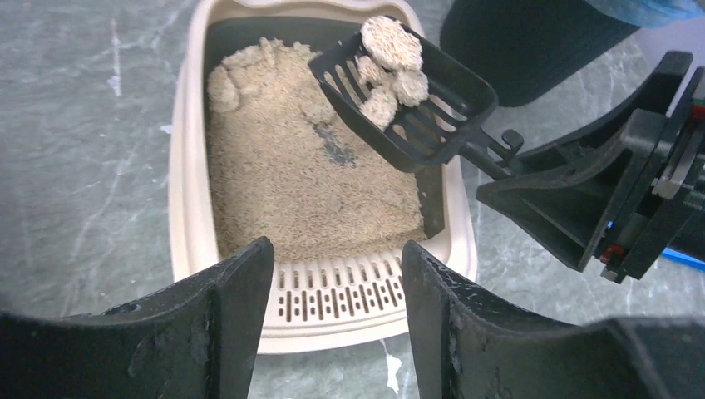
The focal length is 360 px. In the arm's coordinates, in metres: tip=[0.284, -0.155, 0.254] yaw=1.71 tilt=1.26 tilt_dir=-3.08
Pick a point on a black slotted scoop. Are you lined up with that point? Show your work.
Black slotted scoop: pixel (426, 135)
Spot straight below the gripper: (297, 291)
Offset right in the image ≈ 0.082 m
Offset up in the image ≈ 0.109 m
Image right, in the arm's axes = (cos(yaw), sin(yaw)) = (cos(1.71), sin(1.71)) = (-0.139, 0.990)
Image up, in the arm's axes = (-sin(yaw), cos(yaw)) = (-0.990, -0.139)
Move = offset right × image right + offset up × image up = 0.082 × (-0.139, 0.990) + 0.109 × (-0.990, -0.139) = (-0.119, 0.066) m
New position = tip + move = (0.284, -0.155) + (-0.119, 0.066) = (0.165, -0.089) m
Distance to move = √((-0.119)² + 0.066²) = 0.136 m
Lined up (within 0.02 m)? 0.136 ≥ 0.02, so no
